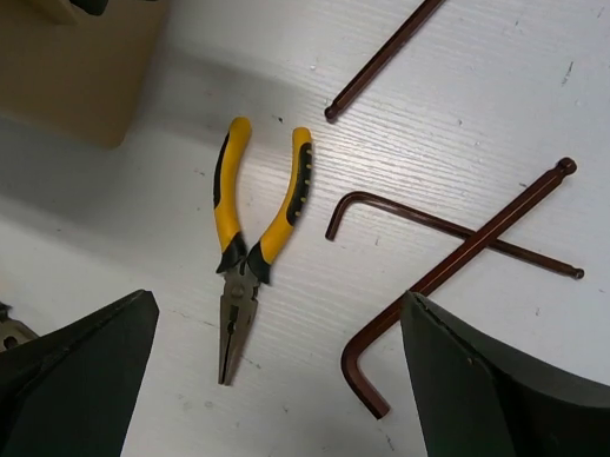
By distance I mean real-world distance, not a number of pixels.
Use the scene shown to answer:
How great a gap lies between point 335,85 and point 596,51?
15.0 cm

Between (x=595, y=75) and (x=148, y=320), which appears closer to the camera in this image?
(x=148, y=320)

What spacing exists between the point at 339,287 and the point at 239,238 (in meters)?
0.069

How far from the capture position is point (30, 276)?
0.316m

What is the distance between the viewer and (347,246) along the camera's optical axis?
0.929 ft

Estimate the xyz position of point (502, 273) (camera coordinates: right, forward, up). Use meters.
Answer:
(0.115, 0.268, -0.027)

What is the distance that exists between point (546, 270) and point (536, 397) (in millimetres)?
220

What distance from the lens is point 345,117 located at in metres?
0.289

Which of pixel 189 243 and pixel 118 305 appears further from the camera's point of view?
pixel 189 243

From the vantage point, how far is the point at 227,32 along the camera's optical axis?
305mm

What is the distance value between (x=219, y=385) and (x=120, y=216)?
131mm

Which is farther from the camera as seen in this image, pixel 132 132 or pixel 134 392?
pixel 132 132

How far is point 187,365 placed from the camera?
11.58 inches

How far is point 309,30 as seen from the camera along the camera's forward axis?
297mm

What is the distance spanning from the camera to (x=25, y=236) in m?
0.319

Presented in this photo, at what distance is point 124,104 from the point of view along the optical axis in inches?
11.62

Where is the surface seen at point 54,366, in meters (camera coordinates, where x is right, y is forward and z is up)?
(-0.049, 0.088, -0.027)
